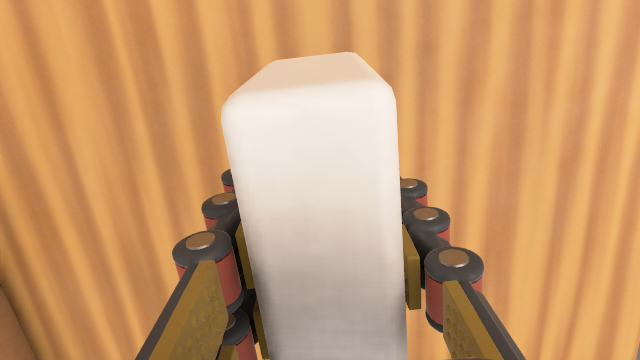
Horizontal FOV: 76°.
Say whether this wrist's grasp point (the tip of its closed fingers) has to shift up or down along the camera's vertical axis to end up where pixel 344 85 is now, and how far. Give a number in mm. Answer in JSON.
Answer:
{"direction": "up", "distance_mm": 30}

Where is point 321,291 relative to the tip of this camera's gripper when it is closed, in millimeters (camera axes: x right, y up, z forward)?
(-3, -16, -70)

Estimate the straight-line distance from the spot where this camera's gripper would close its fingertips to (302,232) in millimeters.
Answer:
77

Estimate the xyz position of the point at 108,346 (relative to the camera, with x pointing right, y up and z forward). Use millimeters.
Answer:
(-178, -140, 345)

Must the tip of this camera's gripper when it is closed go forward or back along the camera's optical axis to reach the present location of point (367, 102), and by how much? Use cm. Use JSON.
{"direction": "back", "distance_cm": 8.7}

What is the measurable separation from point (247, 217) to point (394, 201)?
0.033 metres

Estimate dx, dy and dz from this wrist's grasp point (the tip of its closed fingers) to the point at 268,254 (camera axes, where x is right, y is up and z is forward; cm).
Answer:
(-1.5, -0.6, -7.4)

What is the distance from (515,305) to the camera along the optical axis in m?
0.339

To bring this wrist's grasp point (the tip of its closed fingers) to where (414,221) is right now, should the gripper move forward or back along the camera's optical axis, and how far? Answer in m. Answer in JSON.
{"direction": "back", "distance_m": 0.040}

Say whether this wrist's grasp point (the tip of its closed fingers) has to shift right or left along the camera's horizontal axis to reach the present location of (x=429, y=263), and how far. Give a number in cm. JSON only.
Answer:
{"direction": "right", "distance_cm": 2.5}

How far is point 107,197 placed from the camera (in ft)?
0.969

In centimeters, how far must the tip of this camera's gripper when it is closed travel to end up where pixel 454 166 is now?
15.6

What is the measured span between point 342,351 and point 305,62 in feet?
0.278

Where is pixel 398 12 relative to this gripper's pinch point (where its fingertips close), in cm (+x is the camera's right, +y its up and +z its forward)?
(4.5, 11.5, 8.6)

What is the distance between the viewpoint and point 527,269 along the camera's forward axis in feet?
1.070

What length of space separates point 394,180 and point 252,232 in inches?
1.34

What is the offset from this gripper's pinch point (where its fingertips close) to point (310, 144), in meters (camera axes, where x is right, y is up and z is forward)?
(-0.005, 0.018, -0.084)

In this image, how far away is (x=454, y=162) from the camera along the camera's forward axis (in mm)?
292

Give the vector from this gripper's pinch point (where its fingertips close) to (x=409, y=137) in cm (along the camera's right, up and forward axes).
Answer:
(5.8, 4.0, 11.6)

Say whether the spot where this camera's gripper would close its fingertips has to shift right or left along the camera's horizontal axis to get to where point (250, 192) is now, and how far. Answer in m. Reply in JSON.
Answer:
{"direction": "left", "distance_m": 0.019}
